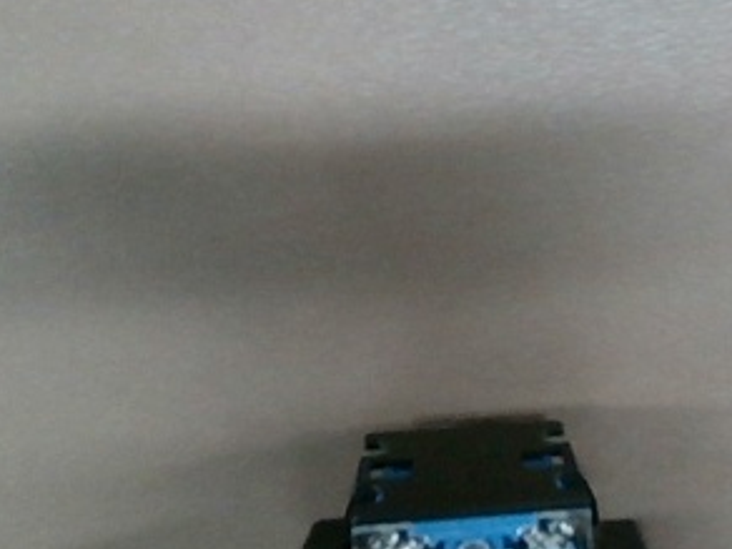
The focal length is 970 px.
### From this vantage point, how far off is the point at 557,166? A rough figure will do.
152 millimetres

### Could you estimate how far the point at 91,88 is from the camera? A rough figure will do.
158 millimetres

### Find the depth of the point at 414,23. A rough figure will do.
150 millimetres

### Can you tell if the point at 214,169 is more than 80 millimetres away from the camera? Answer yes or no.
yes

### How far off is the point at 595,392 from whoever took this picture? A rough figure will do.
158 millimetres

